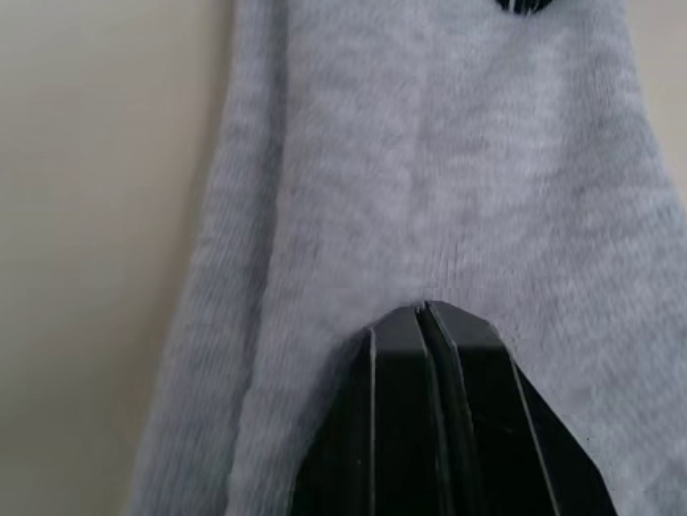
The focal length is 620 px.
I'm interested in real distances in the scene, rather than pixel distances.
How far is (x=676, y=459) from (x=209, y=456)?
6.5 cm

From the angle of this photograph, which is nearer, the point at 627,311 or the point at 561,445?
the point at 561,445

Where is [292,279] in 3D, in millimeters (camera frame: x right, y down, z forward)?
(-7, 3, 85)

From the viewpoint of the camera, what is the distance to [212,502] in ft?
0.24

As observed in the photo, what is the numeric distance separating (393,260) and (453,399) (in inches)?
1.16

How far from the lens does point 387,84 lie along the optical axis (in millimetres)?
99

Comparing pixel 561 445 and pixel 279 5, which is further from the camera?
pixel 279 5

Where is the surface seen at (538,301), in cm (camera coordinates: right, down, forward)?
(3.1, 0.7, 9.6)

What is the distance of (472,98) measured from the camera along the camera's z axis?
10.6 cm

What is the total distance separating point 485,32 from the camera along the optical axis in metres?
0.11

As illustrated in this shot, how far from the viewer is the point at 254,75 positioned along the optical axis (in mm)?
97

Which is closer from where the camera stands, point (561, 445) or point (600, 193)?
point (561, 445)

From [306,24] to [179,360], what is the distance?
0.181 feet

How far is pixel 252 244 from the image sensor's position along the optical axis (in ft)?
0.29

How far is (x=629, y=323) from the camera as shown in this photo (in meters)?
0.09

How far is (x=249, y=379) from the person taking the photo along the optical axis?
81 millimetres

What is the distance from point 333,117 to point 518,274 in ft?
0.12

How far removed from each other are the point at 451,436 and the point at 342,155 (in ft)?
0.15

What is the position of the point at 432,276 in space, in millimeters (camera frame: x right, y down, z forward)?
(14, 3, 94)

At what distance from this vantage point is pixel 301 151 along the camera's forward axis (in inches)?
3.57
